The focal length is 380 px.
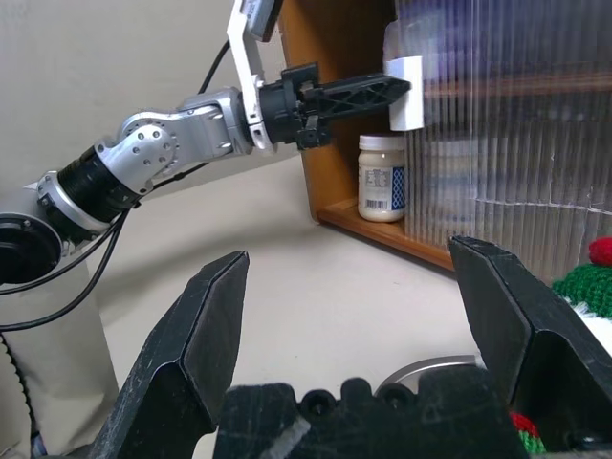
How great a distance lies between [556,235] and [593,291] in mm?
123

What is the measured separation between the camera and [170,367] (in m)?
0.066

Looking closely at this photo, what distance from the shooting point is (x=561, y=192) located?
8.88 inches

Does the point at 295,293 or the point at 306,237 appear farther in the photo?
the point at 306,237

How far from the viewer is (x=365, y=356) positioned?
238mm

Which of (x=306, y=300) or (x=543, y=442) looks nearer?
(x=543, y=442)

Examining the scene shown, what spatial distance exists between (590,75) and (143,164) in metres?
0.294

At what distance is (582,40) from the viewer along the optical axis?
0.197m

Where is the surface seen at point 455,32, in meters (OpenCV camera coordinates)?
(0.104, -0.133, 0.249)

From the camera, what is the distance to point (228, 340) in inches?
3.44

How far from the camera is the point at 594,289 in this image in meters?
0.129

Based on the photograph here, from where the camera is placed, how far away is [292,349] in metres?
0.250

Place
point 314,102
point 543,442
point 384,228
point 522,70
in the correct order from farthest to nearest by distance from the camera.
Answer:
1. point 384,228
2. point 314,102
3. point 522,70
4. point 543,442

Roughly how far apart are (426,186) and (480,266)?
0.755 feet

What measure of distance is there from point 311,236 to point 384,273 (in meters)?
0.115

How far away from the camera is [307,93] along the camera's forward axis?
27.9 cm

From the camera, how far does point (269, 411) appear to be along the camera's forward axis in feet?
0.197

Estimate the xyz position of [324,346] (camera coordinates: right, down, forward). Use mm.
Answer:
(15, 78, 250)

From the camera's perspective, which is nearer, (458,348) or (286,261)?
(458,348)

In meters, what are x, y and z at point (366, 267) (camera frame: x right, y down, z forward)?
(0.060, 0.035, 0.346)

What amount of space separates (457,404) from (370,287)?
257 millimetres

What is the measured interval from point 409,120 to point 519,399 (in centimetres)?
25.1

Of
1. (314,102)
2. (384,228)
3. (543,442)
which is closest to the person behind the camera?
(543,442)
